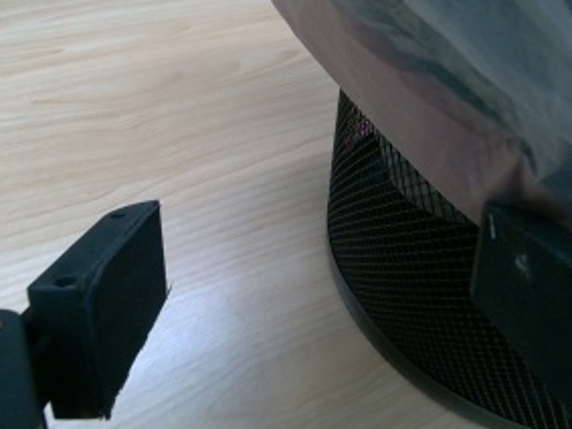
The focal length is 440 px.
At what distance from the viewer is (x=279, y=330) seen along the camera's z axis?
0.645 ft

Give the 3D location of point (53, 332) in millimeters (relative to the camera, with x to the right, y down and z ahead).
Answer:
(-37, 19, 69)

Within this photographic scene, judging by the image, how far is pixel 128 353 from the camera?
84 mm

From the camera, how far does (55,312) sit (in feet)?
0.223

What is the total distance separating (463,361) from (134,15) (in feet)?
1.147

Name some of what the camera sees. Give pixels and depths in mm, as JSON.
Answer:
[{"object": "bin", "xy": [411, 266], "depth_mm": 161}]

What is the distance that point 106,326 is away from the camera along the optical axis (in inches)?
2.92

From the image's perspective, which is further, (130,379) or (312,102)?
(312,102)

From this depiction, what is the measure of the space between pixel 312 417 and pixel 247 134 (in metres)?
0.168

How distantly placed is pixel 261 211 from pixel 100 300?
0.549ft

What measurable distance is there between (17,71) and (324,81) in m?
0.216

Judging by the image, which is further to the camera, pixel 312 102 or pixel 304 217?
pixel 312 102

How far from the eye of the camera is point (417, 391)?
0.607 ft

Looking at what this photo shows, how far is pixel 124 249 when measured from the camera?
83 millimetres

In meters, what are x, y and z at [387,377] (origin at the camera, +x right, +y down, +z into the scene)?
(0.043, 0.069, 0.188)

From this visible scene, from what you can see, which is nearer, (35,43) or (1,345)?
(1,345)

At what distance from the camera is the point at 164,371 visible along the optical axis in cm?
18.1

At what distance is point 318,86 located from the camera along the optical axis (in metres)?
0.313
